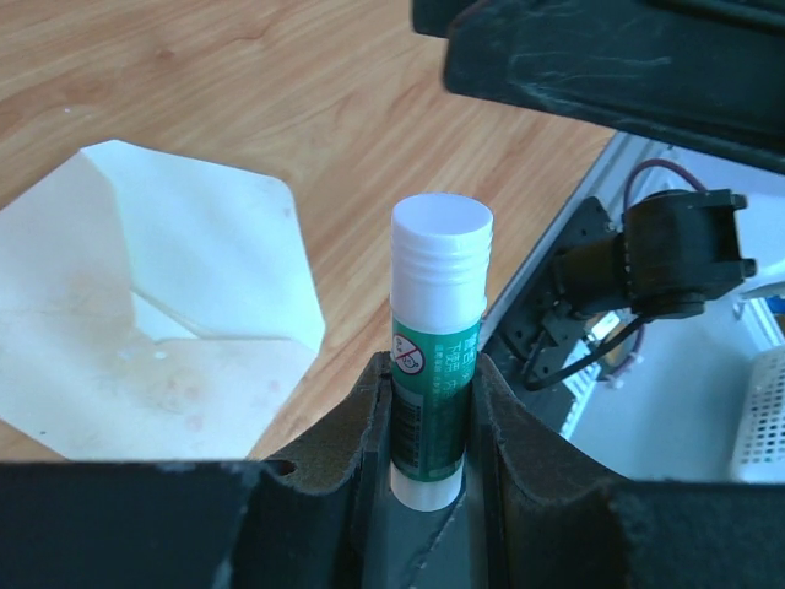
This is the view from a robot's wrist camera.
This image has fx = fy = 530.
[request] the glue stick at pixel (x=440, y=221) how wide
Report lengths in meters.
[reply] approx. 0.018 meters
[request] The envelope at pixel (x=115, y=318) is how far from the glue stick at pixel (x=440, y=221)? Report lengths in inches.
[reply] approx. 8.8 inches
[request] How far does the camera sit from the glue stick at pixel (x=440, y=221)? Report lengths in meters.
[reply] approx. 0.098 meters
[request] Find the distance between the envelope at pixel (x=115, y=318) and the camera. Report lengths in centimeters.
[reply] approx. 25.6 centimeters
